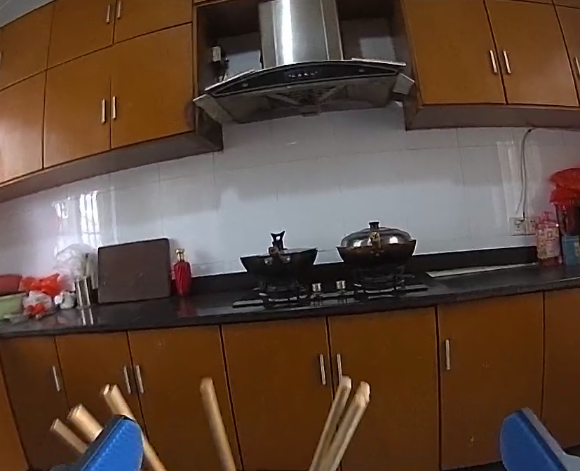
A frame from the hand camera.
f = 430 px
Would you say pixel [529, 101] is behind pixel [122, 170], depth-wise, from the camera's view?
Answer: no
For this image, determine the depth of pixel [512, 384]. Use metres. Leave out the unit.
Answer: 1.34
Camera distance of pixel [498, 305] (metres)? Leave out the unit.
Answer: 1.35
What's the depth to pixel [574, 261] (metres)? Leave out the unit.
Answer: 1.66
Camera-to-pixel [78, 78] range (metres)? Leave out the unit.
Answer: 1.80
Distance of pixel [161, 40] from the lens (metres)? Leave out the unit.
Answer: 1.74
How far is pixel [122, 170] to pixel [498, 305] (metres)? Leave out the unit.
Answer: 1.88
